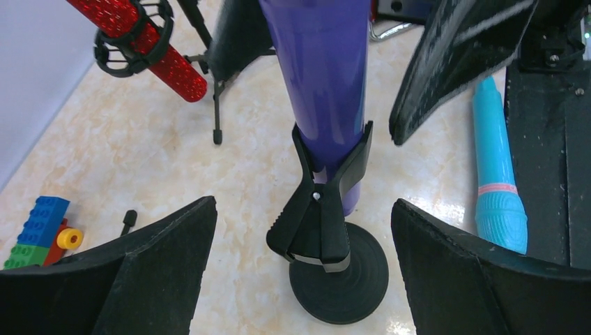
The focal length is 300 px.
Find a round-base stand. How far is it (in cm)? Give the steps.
Pixel: (339, 296)
Edges: (303, 308), (382, 251)
Size in pixels = sqrt((382 - 303)^2 + (308 - 251)^2) = 97 px
Physical size: about 10.5 cm
Distance = focal length * physical size / size in pixels = 300 * 10.5 / 97 = 32.5 cm
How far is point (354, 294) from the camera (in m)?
0.313
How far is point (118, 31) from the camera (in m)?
0.287
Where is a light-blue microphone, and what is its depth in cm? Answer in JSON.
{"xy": [501, 218], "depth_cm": 29.8}
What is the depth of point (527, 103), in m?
0.385
